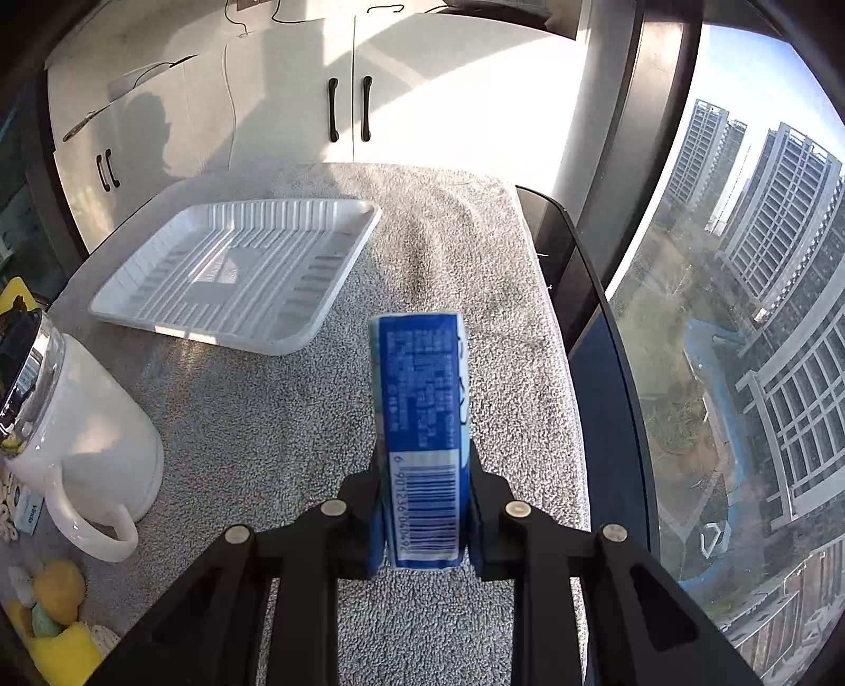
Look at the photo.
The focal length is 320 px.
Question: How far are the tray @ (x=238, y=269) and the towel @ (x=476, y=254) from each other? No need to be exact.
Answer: ~23 centimetres.

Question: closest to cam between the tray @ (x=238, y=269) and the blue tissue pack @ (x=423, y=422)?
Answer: The blue tissue pack.

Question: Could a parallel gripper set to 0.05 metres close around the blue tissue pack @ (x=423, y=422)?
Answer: Yes.

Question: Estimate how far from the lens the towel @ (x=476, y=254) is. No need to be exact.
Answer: ~29 centimetres.

